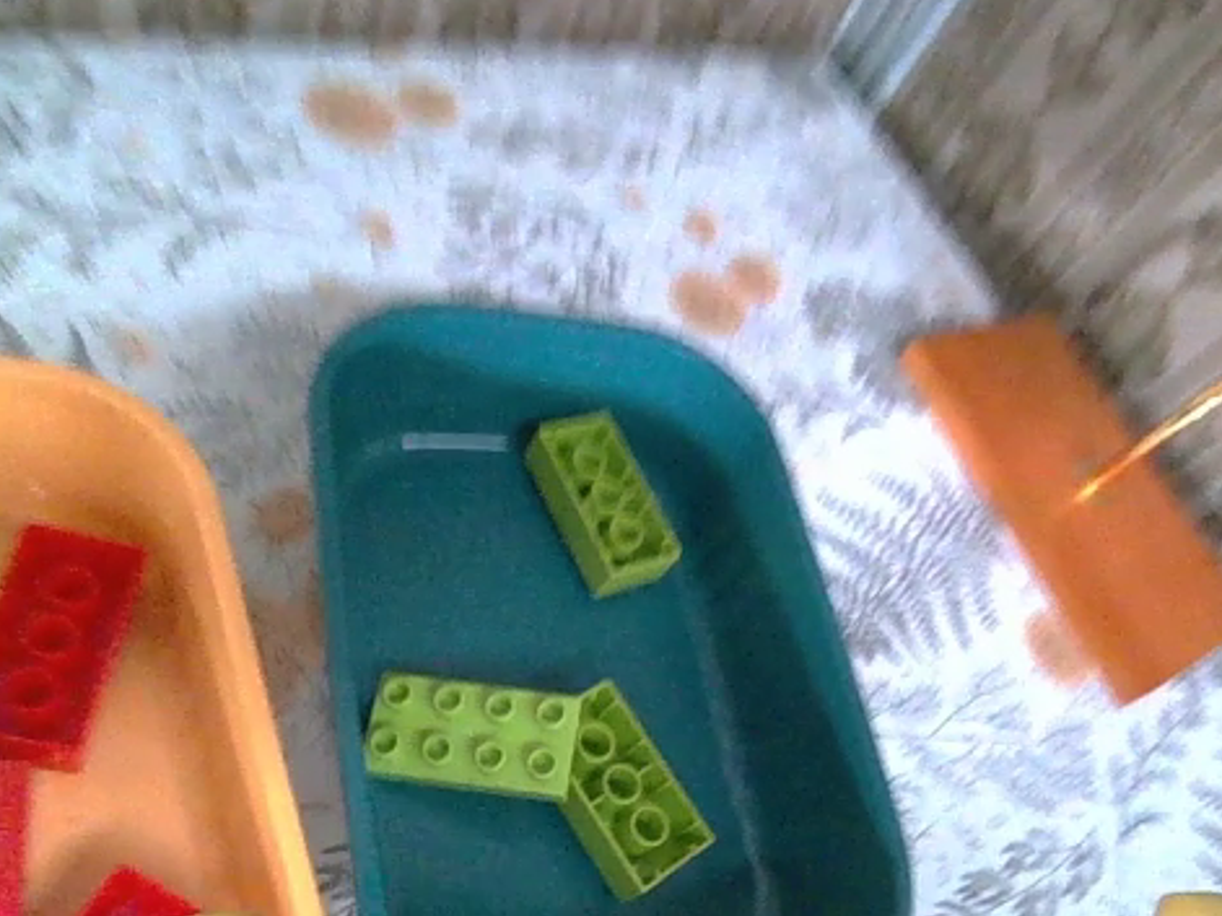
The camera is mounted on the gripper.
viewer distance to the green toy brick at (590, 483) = 38.3 centimetres.
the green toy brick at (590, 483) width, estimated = 3.9 centimetres.
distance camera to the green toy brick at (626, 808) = 33.2 centimetres.
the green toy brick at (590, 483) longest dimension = 7.1 centimetres.
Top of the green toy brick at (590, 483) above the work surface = 2.6 centimetres.
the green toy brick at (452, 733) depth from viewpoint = 30.9 centimetres.
